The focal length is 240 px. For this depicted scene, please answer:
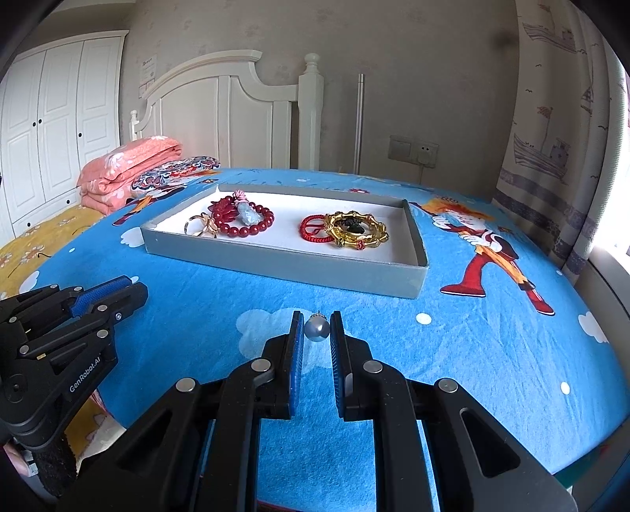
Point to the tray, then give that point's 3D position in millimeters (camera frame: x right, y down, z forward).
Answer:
[283,264], at (-27, 3, 195)

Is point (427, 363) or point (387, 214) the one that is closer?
point (427, 363)

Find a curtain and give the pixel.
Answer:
(558,138)

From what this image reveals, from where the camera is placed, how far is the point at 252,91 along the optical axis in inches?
32.17

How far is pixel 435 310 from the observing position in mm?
177

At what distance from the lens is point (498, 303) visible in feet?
0.596

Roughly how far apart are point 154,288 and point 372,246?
221 millimetres

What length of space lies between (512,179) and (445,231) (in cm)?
35.6

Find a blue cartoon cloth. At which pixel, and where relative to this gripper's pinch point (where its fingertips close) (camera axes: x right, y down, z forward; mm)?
[492, 315], offset (153, 12, 39)

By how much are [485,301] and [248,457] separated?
0.225m

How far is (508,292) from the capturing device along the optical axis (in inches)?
7.61

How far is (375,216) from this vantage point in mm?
324

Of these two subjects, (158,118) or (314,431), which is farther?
(158,118)

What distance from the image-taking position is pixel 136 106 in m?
1.184

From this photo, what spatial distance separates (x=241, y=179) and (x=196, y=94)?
91.9 centimetres

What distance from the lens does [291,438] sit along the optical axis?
0.097 meters

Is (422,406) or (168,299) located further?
(168,299)

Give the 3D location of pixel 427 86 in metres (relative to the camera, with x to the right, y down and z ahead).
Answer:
(0.379, -0.593, 0.608)

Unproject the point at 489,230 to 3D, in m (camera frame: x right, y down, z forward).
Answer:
(0.288, -0.049, 0.328)

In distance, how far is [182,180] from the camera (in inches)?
19.52
